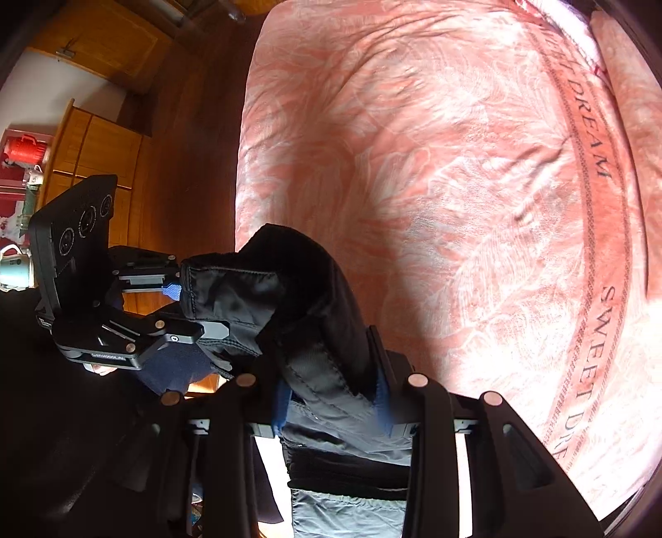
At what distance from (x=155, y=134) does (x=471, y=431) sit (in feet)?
5.677

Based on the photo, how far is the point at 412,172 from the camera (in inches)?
11.44

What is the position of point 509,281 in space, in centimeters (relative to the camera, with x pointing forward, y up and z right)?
(25.6, -1.3, 21.6)

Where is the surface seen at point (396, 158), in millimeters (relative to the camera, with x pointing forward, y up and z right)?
(296, 144, 81)

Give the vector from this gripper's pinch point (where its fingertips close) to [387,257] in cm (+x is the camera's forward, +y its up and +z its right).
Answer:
(17.4, 5.4, 6.5)

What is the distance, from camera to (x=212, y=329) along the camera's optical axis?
0.159 meters

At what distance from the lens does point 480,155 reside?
0.265m

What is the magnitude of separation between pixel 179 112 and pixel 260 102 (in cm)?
121.5

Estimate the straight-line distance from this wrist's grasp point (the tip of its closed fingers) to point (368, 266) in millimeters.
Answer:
191

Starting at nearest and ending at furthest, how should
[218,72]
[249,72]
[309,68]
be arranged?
[309,68] < [249,72] < [218,72]

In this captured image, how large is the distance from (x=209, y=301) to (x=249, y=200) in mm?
243

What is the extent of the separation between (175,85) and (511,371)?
2005 mm

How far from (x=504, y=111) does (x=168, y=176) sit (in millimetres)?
1409

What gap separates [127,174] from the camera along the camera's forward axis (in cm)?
95.0

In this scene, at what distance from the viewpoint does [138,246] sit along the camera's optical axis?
3.362 feet

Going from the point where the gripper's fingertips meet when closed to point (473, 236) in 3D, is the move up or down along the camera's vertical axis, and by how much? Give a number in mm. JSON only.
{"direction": "up", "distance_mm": 79}

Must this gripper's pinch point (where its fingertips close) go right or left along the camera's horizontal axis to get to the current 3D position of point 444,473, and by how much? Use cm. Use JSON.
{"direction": "right", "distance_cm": 2.5}

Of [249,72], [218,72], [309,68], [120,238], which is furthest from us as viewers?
[218,72]

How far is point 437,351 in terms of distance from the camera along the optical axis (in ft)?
0.931

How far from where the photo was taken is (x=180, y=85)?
1.063 m

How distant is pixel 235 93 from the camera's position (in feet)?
3.267

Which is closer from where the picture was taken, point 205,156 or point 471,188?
point 471,188

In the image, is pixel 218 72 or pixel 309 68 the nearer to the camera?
pixel 309 68

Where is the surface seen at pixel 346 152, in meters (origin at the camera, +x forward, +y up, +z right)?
(0.315, 0.159, 0.018)

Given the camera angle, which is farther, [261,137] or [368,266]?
[261,137]

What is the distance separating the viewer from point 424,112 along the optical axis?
28.3 centimetres

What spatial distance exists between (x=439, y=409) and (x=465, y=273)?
0.251m
